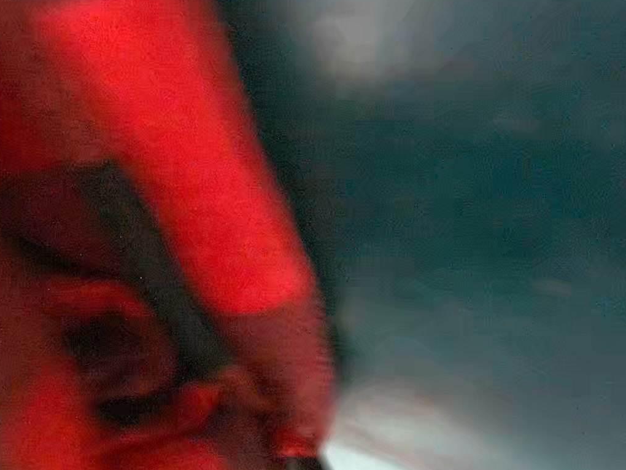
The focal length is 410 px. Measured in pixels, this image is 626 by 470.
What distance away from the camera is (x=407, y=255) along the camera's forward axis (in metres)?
0.054

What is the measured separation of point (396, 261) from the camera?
55 millimetres

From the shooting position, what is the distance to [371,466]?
0.099 m

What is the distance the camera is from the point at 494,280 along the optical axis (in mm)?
52

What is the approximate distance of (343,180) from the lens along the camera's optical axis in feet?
0.162

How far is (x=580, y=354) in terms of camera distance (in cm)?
5.5

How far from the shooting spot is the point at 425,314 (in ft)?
0.197

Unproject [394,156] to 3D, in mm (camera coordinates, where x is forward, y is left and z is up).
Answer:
(45, -8, 8)

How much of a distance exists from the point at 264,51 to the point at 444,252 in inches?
1.14

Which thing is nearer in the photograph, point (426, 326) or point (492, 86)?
point (492, 86)

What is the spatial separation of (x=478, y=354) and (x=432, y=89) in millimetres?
36

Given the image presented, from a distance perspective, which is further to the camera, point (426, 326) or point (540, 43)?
point (426, 326)

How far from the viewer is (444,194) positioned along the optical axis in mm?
46

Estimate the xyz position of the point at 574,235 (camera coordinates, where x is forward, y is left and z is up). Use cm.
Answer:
(4.5, -2.4, 0.0)

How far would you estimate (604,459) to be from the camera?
6.6cm

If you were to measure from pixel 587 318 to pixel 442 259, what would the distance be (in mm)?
14

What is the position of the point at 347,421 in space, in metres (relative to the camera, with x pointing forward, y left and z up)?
(0.091, -0.006, -0.035)

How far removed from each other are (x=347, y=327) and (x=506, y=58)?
0.045 meters

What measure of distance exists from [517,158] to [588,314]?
0.019 meters
